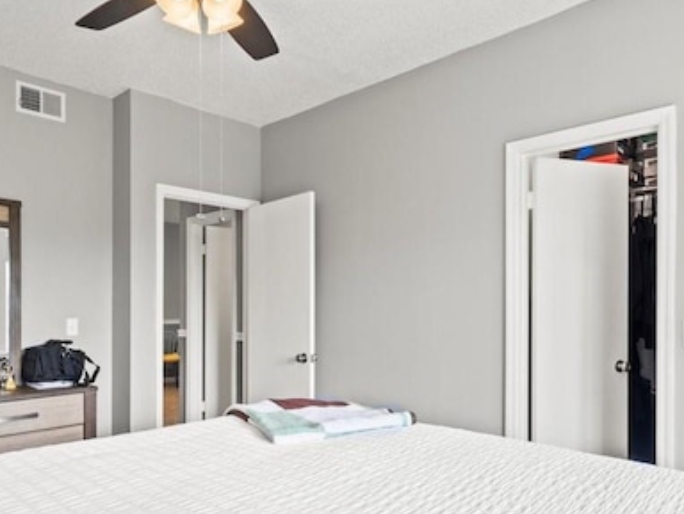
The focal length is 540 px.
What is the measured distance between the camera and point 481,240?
9.54ft

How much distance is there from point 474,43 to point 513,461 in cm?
227

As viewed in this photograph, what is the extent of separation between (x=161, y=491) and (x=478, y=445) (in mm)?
998

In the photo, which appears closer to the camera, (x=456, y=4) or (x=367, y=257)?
(x=456, y=4)

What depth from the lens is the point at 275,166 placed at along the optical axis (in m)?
4.11

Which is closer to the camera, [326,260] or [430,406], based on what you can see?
[430,406]

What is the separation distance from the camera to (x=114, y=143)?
3.59 meters

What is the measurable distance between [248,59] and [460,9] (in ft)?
3.84

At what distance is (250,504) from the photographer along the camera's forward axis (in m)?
1.12

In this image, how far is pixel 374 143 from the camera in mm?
3461

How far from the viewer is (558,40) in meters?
2.74

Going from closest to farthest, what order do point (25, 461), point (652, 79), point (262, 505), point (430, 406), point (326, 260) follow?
point (262, 505)
point (25, 461)
point (652, 79)
point (430, 406)
point (326, 260)

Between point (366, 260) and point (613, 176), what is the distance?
1482 millimetres

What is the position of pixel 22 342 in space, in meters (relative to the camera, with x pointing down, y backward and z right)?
(0.51, -3.02, -1.88)

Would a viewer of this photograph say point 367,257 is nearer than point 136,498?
No

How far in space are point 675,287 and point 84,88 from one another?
3.42m

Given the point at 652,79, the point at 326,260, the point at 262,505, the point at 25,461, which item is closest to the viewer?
the point at 262,505

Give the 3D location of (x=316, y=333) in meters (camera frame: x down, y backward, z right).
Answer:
(0.54, -3.63, -0.18)

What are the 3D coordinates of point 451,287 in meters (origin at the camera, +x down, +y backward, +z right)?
(0.18, -3.00, 0.60)

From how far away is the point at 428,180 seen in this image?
3181mm

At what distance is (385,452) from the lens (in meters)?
1.57

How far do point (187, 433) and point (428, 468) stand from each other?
86 cm

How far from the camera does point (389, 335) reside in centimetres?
325
